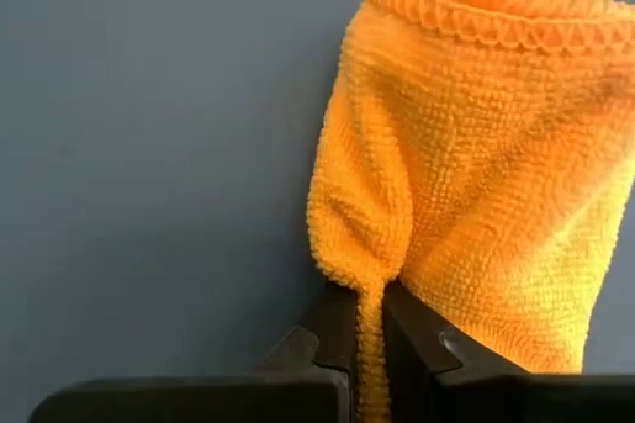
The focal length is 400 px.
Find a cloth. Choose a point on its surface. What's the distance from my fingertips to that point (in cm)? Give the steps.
Where the fingertips would meet: at (363, 295), depth ≈ 11.0 cm
Cloth: at (502, 96), depth ≈ 9.2 cm
Forward = object depth - fingertip depth = 9.2 - 11.0 = -1.8 cm
Right of the fingertips ≈ 3.1 cm
Down from the fingertips ≈ -4.9 cm
Straight-line distance = √(forward² + right² + down²) = √((-1.8)² + 3.1² + (-4.9)²) = 6.1 cm
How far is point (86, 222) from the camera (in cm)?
10.1
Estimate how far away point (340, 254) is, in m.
0.096
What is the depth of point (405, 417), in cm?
7.1
